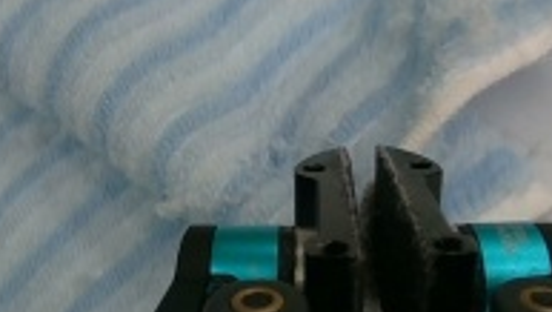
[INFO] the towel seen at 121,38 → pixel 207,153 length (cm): 4.9
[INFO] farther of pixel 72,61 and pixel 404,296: pixel 72,61
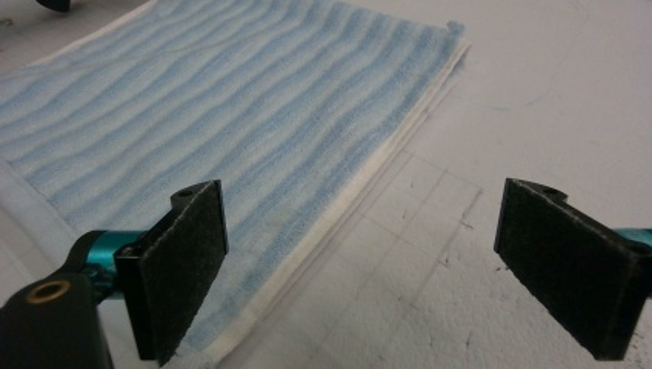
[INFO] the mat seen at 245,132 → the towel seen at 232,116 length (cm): 1.8
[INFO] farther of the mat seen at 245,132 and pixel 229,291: mat seen at 245,132
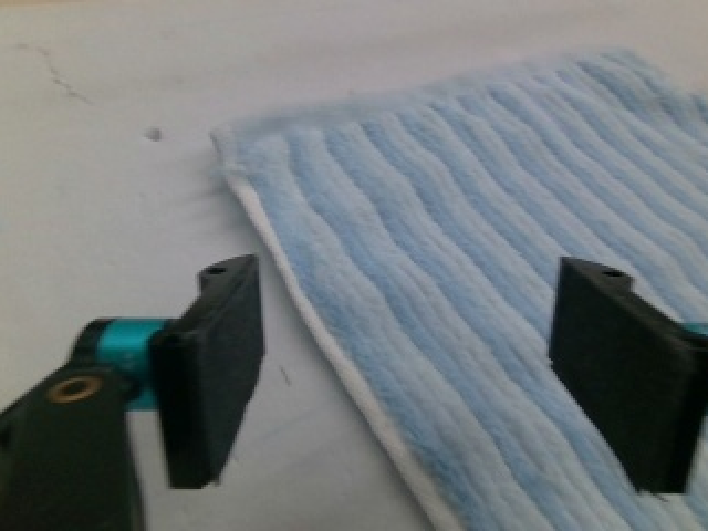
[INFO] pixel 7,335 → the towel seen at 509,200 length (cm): 17.0
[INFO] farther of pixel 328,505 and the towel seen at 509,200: towel seen at 509,200
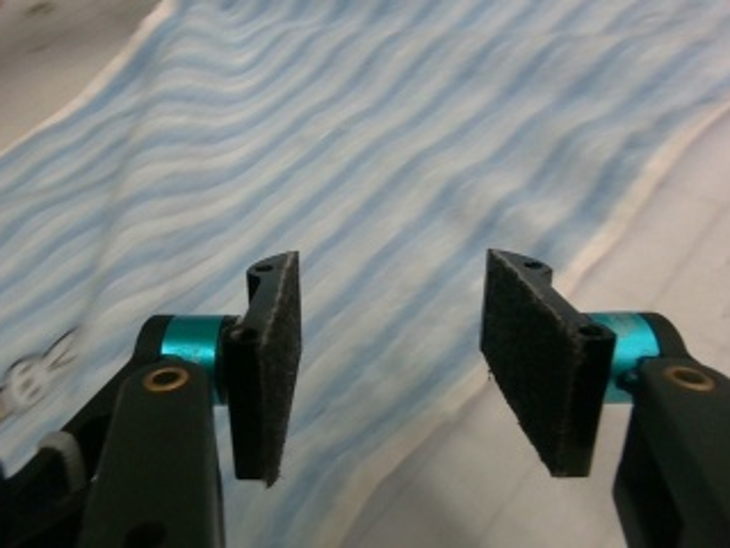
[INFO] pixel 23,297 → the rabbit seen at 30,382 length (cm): 3.6
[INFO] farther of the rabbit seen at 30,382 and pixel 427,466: rabbit seen at 30,382
